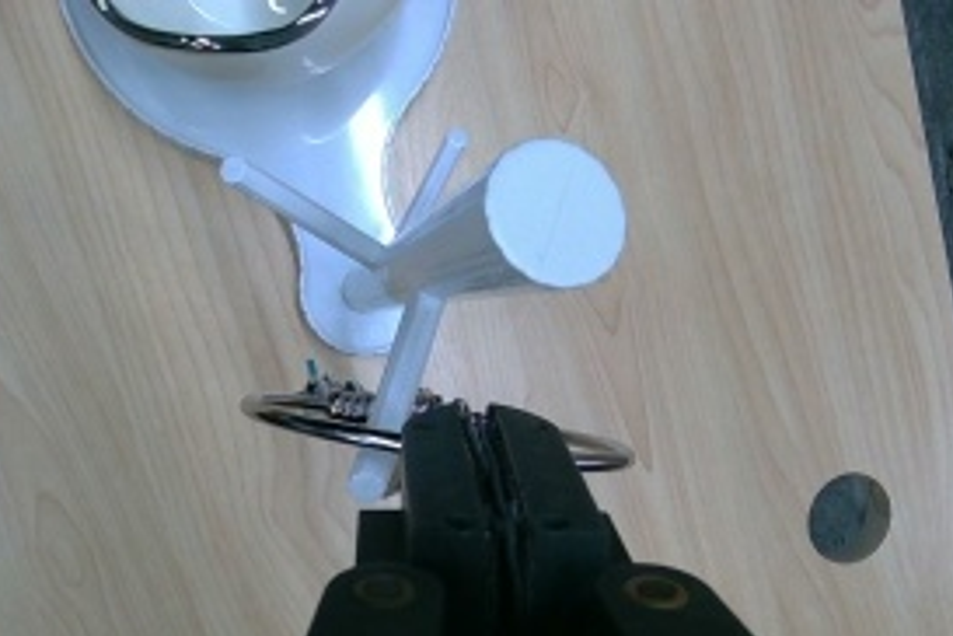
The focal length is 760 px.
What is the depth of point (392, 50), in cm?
33.1
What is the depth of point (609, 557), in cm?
8.0
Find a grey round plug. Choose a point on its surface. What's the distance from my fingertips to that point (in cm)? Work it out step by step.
Where the fingertips would meet: at (467, 463), depth ≈ 11.2 cm
Grey round plug: at (850, 522), depth ≈ 41.1 cm
Ahead = object depth - fingertip depth = 41.1 - 11.2 = 29.9 cm
Right of the fingertips ≈ 23.2 cm
Down from the fingertips ≈ 5.0 cm
Total distance = sqrt(ahead^2 + right^2 + down^2) = sqrt(29.9^2 + 23.2^2 + 5.0^2) = 38.2 cm
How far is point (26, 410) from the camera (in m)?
0.332
